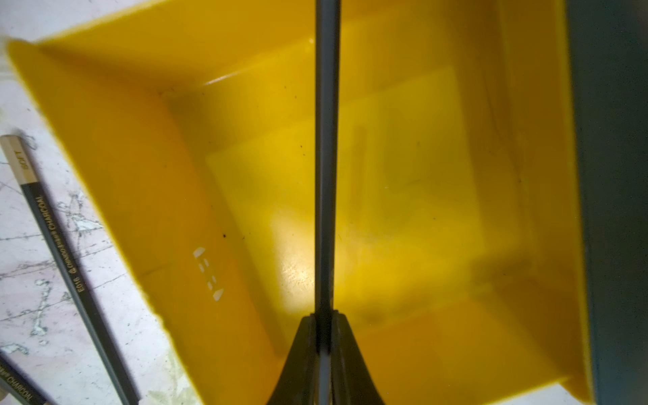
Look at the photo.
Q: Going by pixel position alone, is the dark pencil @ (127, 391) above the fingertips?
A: No.
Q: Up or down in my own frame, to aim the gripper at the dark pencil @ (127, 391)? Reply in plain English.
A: For pointing at the dark pencil @ (127, 391), the required vertical shift in the gripper's own frame is down.
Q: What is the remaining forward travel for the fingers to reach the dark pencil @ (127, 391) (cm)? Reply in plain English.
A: The remaining forward travel before the fingers are even with the dark pencil @ (127, 391) is 2.1 centimeters.
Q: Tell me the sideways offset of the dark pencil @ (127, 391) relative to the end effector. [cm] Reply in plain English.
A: The left/right gap between the gripper fingers and the dark pencil @ (127, 391) measures 13.5 centimeters to the left.
